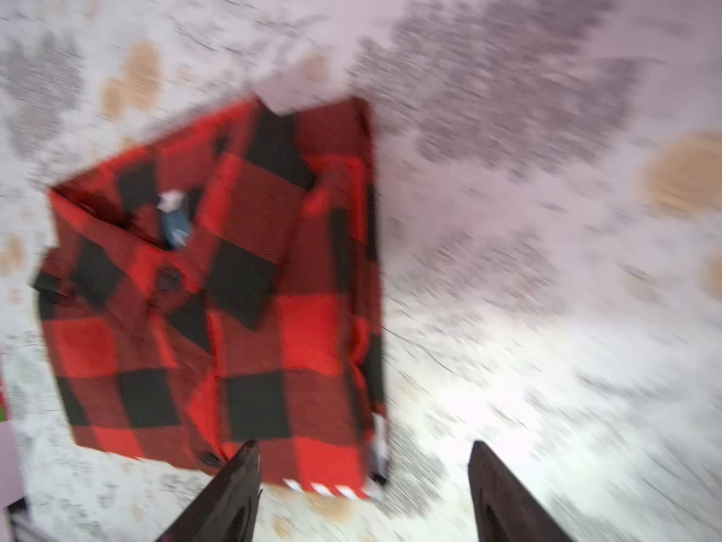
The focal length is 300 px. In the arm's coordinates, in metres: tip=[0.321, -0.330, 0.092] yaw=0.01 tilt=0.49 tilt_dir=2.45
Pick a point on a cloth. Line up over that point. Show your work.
Cloth: pixel (213, 345)
Spot straight below the gripper: (419, 355)
Gap right in the image: about -0.119 m
Gap up in the image: about -0.001 m
Image right, in the arm's axes = (cos(yaw), sin(yaw)) = (cos(0.01), sin(0.01)) = (1.000, 0.010)
Image up, in the arm's axes = (-sin(yaw), cos(yaw)) = (-0.010, 1.000)
Move = gap right * image right + gap up * image up = -0.119 * (1.000, 0.010) + (-0.001) * (-0.010, 1.000) = (-0.119, -0.002) m
Goal = tip + move = (0.321, -0.330) + (-0.119, -0.002) = (0.202, -0.332) m
Distance to move = sqrt((-0.119)^2 + (-0.002)^2) = 0.119 m
Lined up before the move (within 0.02 m)? 0.119 >= 0.02, so no
